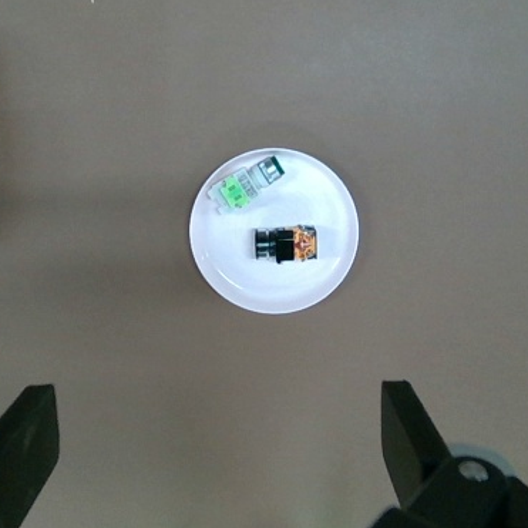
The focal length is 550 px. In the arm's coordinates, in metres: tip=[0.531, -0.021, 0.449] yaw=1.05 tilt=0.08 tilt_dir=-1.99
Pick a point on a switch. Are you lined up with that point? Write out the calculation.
Switch: at (288, 245)
Going straight down, the gripper lands at: (272, 196)
Gap right in the picture ≈ 0.016 m
Gap up in the picture ≈ -0.051 m
Picture right, in the arm's axes = (cos(yaw), sin(yaw)) = (cos(1.05), sin(1.05)) = (0.498, 0.867)
Picture up, in the arm's axes = (-sin(yaw), cos(yaw)) = (-0.867, 0.498)
Move = gap right · picture right + gap up · picture up = 0.016 · (0.498, 0.867) + (-0.051) · (-0.867, 0.498) = (0.052, -0.012) m
Goal = tip + move = (0.531, -0.021) + (0.052, -0.012) = (0.583, -0.033) m
Length of the move = √(0.052² + (-0.012)²) = 0.053 m
Lined up (within 0.02 m)? 0.053 ≥ 0.02, so no
